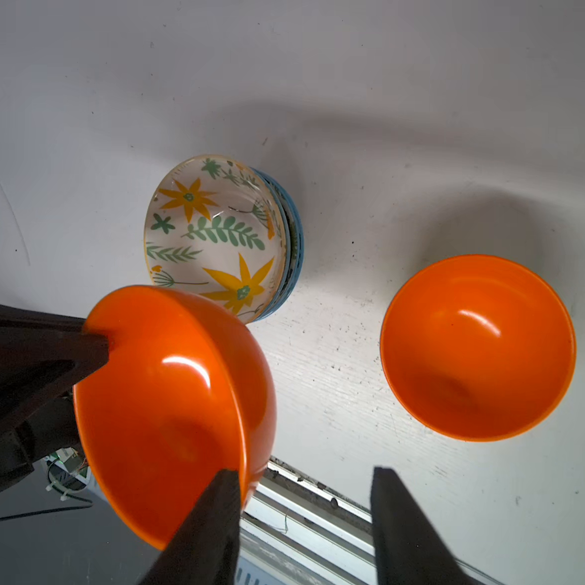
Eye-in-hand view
> I need to know whether the glossy orange bowl near (477,345) is less than 10in from the hand's fingertips. True or false?
true
